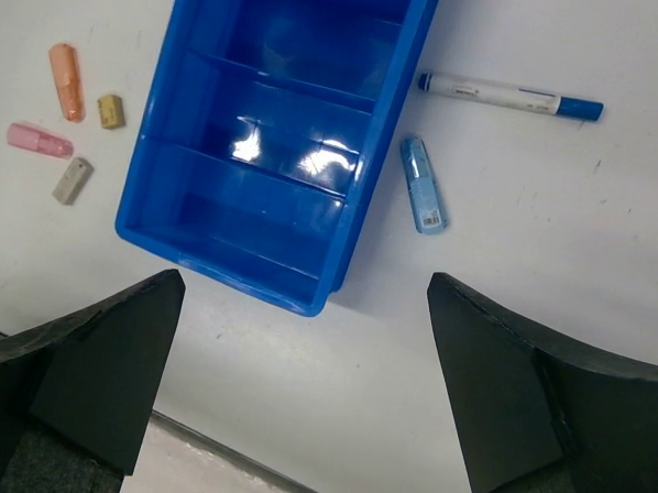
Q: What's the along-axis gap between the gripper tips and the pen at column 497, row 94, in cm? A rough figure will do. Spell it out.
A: Twenty-four centimetres.
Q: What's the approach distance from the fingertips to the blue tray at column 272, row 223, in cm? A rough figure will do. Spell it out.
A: Nineteen centimetres.
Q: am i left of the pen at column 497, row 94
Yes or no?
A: Yes.
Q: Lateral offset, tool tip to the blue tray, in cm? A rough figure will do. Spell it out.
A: Left: four centimetres.
